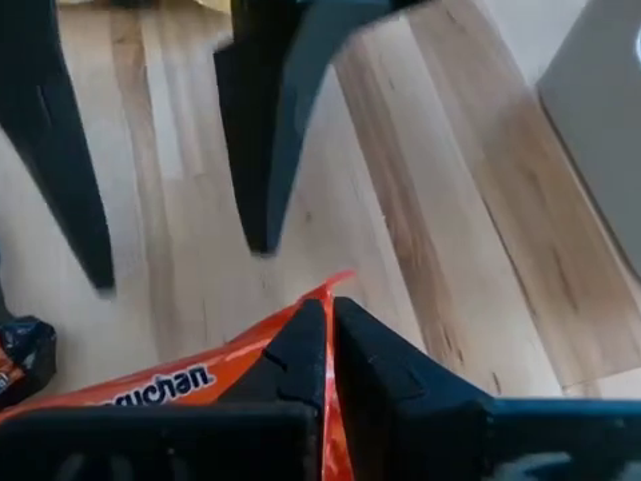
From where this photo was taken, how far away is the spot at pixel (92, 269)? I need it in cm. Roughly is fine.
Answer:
approx. 10 cm
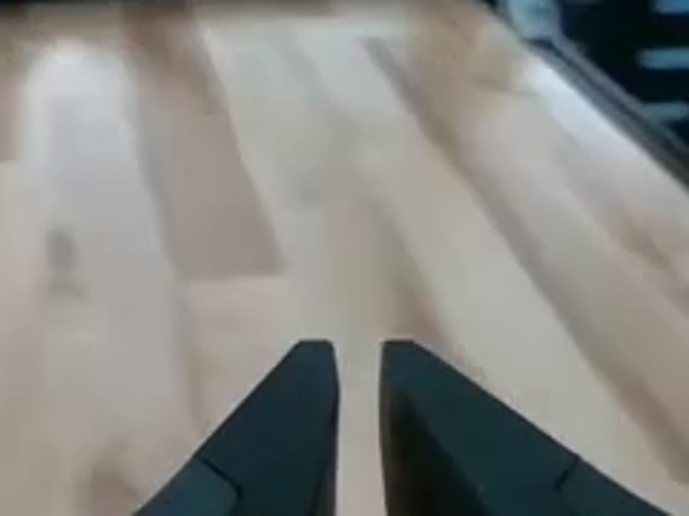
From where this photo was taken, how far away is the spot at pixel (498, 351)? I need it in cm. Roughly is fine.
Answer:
approx. 31 cm
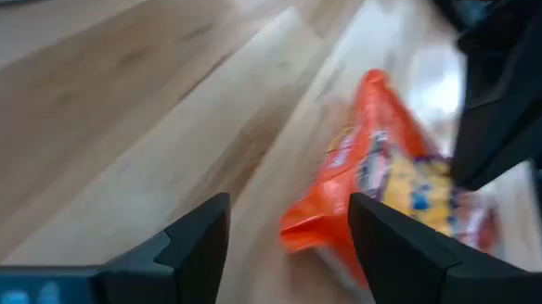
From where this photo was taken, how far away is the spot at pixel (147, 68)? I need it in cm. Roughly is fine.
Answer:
approx. 12 cm
